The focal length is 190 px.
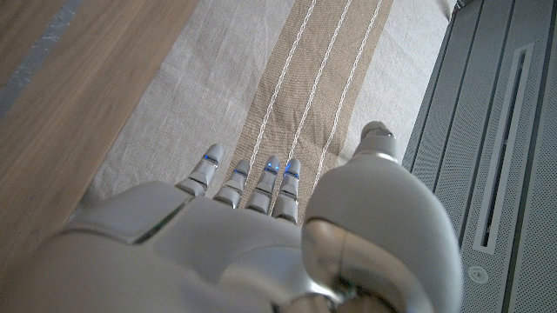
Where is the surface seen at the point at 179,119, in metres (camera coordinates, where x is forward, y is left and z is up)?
(0.491, 0.260, 0.102)

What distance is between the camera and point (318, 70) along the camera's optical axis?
2.049ft

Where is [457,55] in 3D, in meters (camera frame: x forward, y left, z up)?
(1.480, -1.338, 0.763)

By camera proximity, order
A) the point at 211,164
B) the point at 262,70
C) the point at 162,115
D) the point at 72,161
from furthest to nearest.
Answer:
the point at 262,70, the point at 162,115, the point at 72,161, the point at 211,164

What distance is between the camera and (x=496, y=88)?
119.4cm

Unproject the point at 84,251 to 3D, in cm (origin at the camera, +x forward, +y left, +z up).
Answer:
(4.7, 4.8, -2.0)

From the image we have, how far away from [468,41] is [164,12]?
2.03 metres

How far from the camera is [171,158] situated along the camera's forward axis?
0.48m

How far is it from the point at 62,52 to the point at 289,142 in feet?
1.52

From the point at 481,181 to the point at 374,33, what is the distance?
1.01m

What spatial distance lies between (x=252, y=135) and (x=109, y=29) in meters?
0.34

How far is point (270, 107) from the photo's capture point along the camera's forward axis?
571 millimetres

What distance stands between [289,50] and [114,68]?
43.8 centimetres

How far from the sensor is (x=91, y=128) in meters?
0.35

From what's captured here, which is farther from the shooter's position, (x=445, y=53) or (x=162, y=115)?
(x=445, y=53)

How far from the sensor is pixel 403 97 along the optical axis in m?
0.75

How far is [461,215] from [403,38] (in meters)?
0.96

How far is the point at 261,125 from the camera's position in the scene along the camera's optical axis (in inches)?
22.18

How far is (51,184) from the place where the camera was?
0.32m

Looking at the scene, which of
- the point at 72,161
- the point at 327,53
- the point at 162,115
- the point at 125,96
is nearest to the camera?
the point at 72,161

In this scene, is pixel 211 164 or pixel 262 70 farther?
pixel 262 70

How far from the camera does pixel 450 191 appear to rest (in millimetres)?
1172

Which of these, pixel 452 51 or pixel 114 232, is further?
pixel 452 51
